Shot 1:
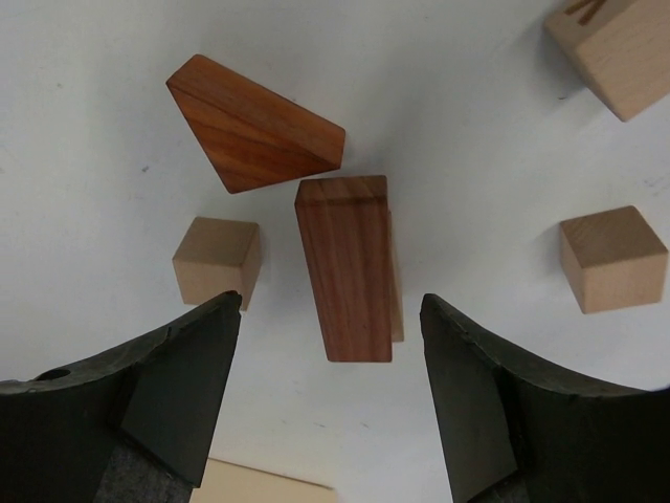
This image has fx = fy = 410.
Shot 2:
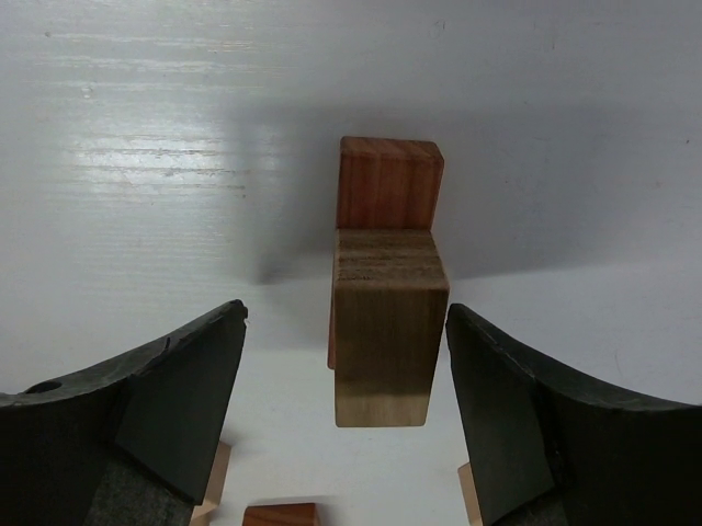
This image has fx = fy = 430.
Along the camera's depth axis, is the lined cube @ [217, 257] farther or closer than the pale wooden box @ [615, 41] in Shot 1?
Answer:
farther
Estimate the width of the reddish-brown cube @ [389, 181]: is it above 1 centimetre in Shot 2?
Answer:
yep
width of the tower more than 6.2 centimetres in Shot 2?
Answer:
nope
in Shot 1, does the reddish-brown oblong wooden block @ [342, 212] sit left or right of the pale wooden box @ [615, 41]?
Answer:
left
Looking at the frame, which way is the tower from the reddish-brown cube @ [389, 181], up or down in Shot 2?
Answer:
down
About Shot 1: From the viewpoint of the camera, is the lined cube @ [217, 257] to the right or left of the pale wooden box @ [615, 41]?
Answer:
left
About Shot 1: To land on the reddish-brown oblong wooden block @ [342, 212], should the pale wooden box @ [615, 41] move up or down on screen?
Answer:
down
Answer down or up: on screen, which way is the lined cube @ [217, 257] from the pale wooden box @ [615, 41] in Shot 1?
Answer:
down
